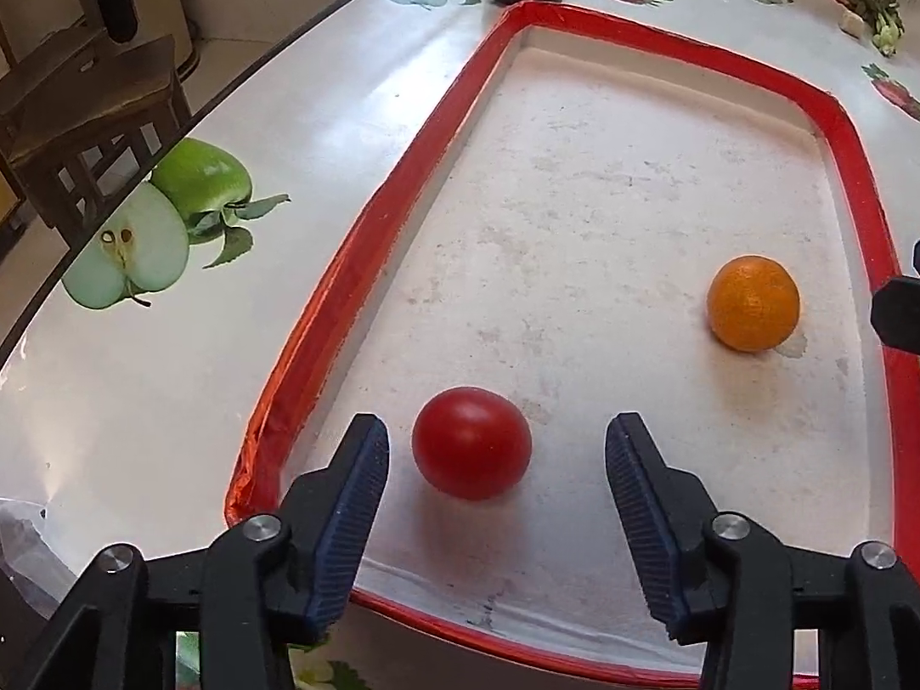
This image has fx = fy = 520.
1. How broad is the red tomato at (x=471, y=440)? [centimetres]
3.1
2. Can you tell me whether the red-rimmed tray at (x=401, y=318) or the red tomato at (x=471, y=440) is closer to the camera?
red tomato
